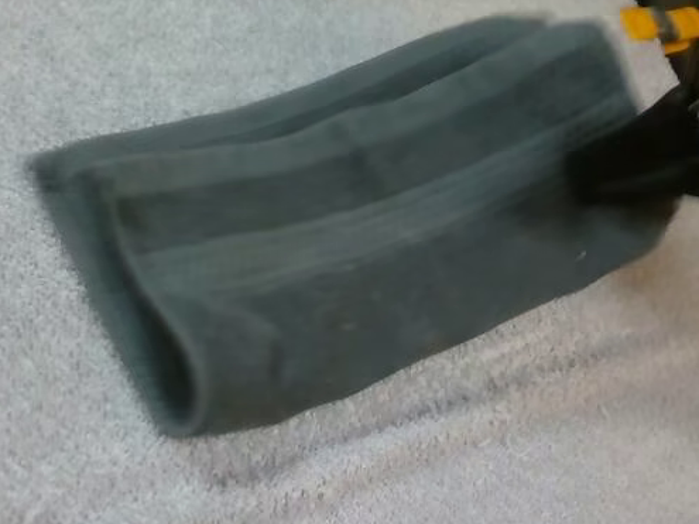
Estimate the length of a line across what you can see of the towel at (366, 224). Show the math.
True span ≈ 12.9 cm
Edges: (314, 82), (417, 360)
Span in pixels = √((417 - 314)² + (360 - 82)²) = 296 px
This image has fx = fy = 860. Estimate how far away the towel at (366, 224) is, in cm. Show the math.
Depth = focal length · true span / span in pixels = 860 · 12.9 / 296 = 37.5 cm
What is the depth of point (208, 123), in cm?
33.8
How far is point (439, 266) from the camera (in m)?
0.38
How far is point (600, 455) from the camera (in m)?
0.39
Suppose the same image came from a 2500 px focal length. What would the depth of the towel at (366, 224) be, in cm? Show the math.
Depth = focal length · true span / span in pixels = 2500 · 12.9 / 296 = 109.0 cm
